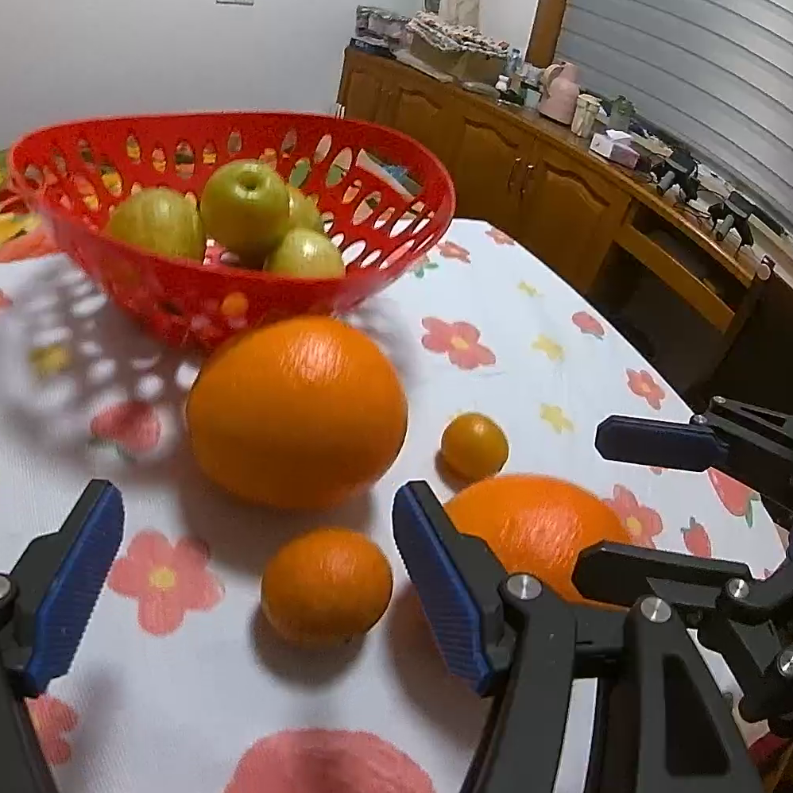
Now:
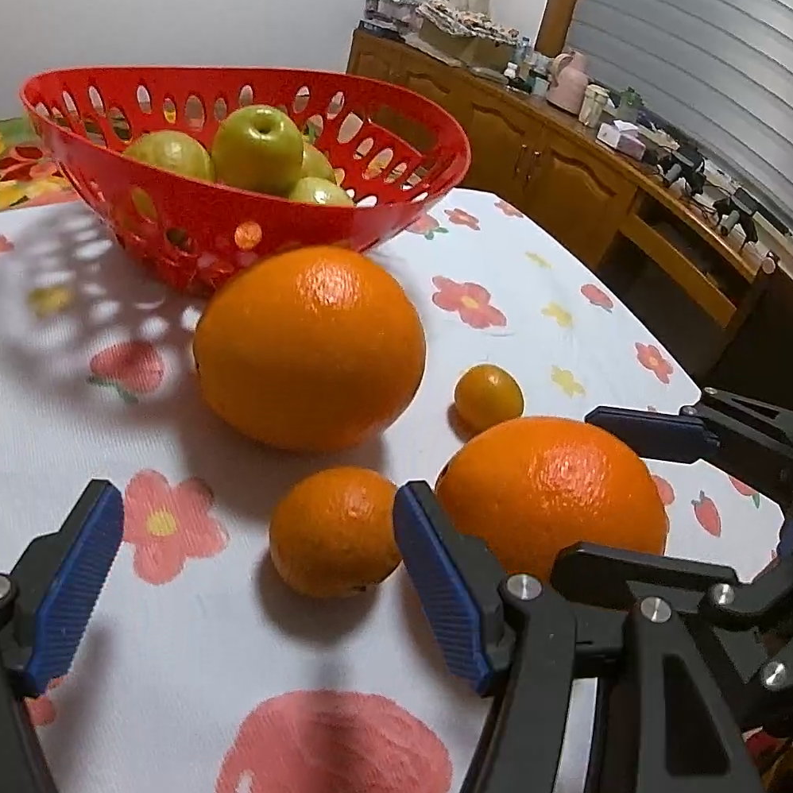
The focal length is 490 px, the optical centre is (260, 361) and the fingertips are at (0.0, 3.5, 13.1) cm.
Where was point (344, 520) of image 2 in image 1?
[328, 582]
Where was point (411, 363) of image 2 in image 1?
[392, 430]
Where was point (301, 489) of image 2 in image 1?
[288, 551]
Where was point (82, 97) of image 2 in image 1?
[72, 154]
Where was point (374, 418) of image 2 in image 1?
[359, 479]
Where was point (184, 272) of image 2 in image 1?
[177, 333]
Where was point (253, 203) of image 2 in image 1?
[239, 279]
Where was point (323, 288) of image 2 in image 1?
[306, 364]
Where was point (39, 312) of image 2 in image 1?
[39, 372]
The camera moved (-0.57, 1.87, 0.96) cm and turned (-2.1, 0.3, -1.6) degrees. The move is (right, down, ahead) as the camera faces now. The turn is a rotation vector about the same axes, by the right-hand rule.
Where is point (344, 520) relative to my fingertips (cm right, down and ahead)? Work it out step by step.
In image 1: (328, 582)
Lens distortion: too large to triangulate
Depth by eye: about 13.4 cm
Right of the camera: about 2.4 cm
Down from the camera: about 4.6 cm
Offset = (right, down, depth) - fingertips = (2.4, 4.6, 13.4) - (0.0, 3.5, 13.1) = (2.4, 1.1, 0.3) cm
Would the fingertips close on that exact spot? maybe
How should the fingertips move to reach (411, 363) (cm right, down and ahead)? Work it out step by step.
In image 1: (392, 430)
Lens distortion: small
Without the rotation = (392, 430) rotated by (2.1, -0.3, 1.6) degrees = (387, 415)
Parallax in y = 415 - 363 = 52 px
Pixels from centre = 415 - 361 = 54 px
Depth = (focal length * move down - pixels from centre * move ahead) / parallax = (490 * 1.87 - 54 * 0.96) / 52 = (916.3 - 51.84) / 52 = 864.46 / 52 = 16.6 cm
Right of the camera: about 5.3 cm
Down from the camera: about 0.1 cm
Offset = (right, down, depth) - fingertips = (5.3, 0.1, 16.6) - (0.0, 3.5, 13.1) = (5.3, -3.4, 3.5) cm
Would the fingertips close on that exact spot? no
